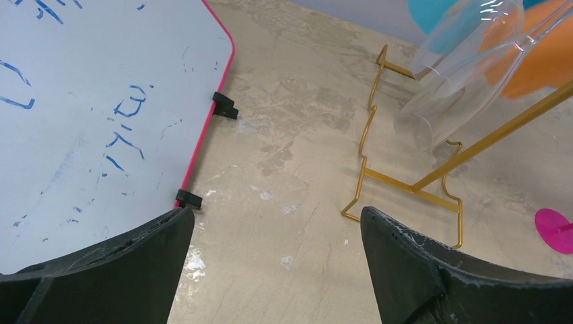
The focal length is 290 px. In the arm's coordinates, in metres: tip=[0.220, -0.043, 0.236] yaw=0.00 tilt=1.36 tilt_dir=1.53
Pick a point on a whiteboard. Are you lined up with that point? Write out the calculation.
Whiteboard: pixel (114, 65)
Where the gripper would land if lowered vertically: (246, 281)
Gap right in the image ≈ -0.155 m
Gap up in the image ≈ 0.178 m
Image right, in the arm's axes = (cos(yaw), sin(yaw)) = (cos(0.00), sin(0.00)) = (1.000, 0.000)
Image up, in the arm's axes = (-sin(yaw), cos(yaw)) = (0.000, 1.000)
Move = gap right × image right + gap up × image up = -0.155 × (1.000, 0.000) + 0.178 × (0.000, 1.000) = (-0.155, 0.178) m
Target = tip + move = (0.220, -0.043) + (-0.155, 0.178) = (0.065, 0.135) m
Distance to move = √((-0.155)² + 0.178²) = 0.236 m
Lined up (within 0.02 m)? 0.236 ≥ 0.02, so no
